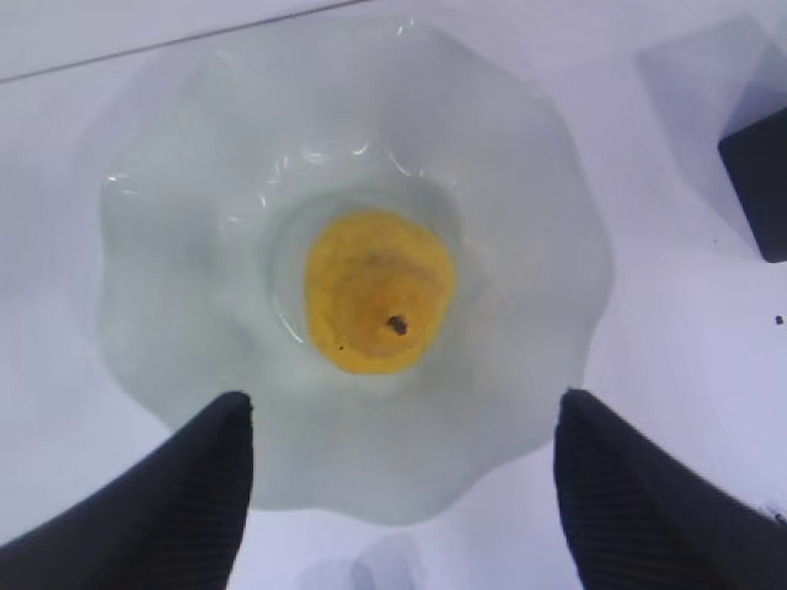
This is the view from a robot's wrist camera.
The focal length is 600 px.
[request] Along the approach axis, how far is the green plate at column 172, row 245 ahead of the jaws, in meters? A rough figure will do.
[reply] Roughly 0.17 meters ahead of the tips.
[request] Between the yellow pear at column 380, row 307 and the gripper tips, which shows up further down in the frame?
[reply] The gripper tips are further down in the frame.
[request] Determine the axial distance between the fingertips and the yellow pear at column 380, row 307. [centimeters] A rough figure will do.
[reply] 17 centimeters in the pointing direction.
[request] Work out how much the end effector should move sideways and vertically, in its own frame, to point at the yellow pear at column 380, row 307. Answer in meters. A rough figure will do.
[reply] Shift 0.01 meters left and 0.05 meters down.
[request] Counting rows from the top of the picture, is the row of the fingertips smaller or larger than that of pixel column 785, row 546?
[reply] The row number is smaller for the fingertips.
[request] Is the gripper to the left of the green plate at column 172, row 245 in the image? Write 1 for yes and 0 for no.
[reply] 0
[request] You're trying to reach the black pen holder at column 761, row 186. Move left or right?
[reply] Hmm, right.
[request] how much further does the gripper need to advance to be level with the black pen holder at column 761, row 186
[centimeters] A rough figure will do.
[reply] That'd be 20 centimeters.
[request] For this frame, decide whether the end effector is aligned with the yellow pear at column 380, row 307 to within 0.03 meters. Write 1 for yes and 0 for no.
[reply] 0
